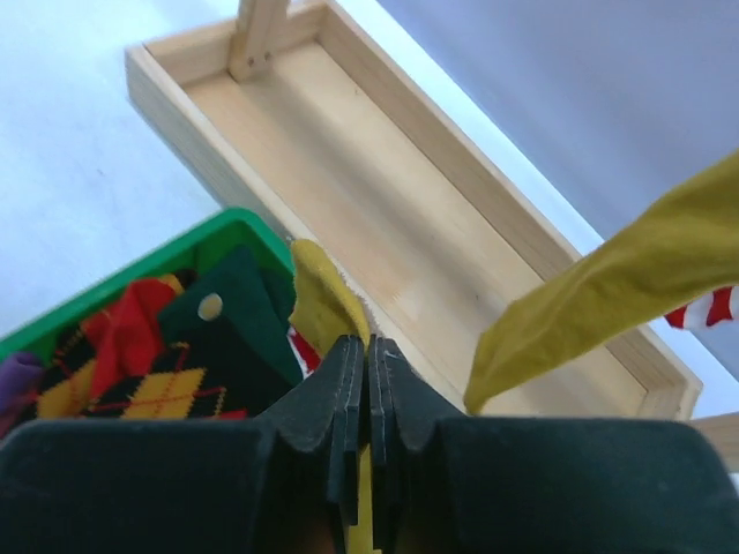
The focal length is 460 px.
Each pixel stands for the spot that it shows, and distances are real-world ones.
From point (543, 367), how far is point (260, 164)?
32.1 cm

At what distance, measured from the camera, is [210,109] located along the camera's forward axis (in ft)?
1.400

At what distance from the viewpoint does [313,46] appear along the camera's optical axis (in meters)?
0.513

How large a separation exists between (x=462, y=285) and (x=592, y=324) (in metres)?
0.277

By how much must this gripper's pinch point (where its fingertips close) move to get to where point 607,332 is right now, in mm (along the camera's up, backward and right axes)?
(-3, -20, 93)

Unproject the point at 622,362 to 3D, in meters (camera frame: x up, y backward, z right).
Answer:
(-0.093, -0.479, 0.272)

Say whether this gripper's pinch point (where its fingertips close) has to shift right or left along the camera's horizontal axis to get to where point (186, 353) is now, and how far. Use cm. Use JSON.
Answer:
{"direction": "left", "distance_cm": 10.5}

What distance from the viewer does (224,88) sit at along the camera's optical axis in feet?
1.455

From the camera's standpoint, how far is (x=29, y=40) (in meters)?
0.393

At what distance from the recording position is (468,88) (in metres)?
0.618

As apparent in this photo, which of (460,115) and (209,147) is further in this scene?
(460,115)

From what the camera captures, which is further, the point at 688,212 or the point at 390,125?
the point at 390,125

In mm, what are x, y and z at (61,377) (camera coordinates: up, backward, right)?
(-58, -253, -172)

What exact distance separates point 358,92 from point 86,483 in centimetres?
52.6

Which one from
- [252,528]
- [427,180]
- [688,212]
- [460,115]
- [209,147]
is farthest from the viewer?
[460,115]

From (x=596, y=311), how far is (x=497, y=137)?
0.460 m

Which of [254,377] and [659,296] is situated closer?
[659,296]

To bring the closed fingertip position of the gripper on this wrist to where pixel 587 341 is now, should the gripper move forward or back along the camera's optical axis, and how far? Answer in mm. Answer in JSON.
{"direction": "forward", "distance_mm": 26}

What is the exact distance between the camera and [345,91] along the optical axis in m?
0.504

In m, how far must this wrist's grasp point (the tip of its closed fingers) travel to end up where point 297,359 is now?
0.169

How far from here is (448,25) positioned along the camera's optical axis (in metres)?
0.594

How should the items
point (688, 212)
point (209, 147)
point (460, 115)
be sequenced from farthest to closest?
point (460, 115)
point (209, 147)
point (688, 212)

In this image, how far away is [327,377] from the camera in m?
0.097

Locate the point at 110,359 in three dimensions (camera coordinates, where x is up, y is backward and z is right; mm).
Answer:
(-46, -246, -140)

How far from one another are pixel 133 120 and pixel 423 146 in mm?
287

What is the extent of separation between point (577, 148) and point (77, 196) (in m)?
0.549

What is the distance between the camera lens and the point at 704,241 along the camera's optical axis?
139 mm
